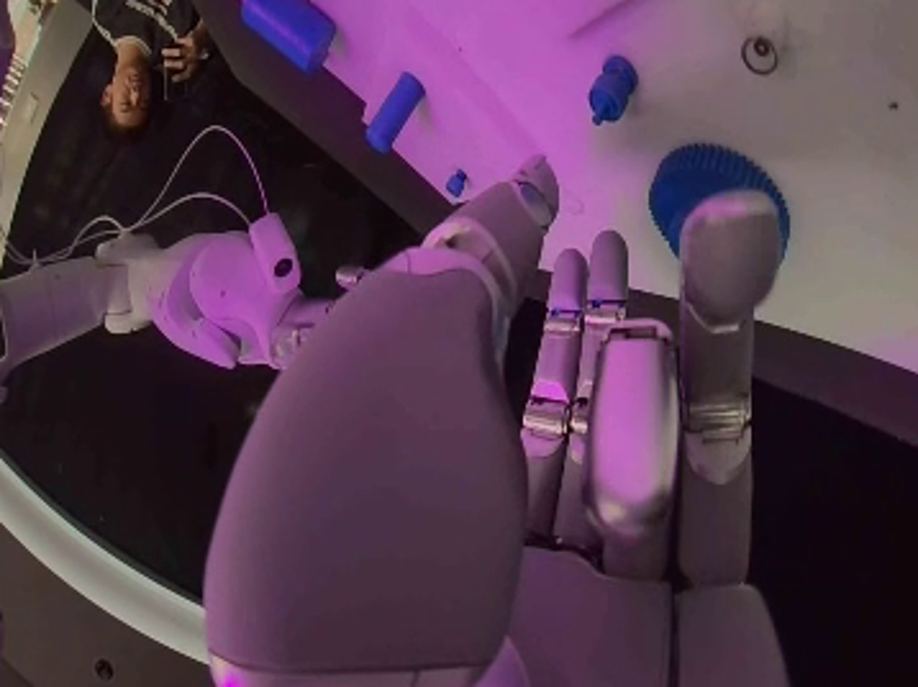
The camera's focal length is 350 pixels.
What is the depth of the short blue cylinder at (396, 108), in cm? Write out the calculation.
Actual span ~ 4.0 cm
Edges: (373, 147), (416, 78)
Apparent span = sqrt((416 - 373)**2 + (147 - 78)**2) = 81 px
Distance from the camera = focal length * actual span / apparent span = 350 * 4.0 / 81 = 17.3 cm
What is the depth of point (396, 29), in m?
0.146
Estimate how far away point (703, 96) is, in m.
0.093
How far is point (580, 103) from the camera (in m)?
0.138
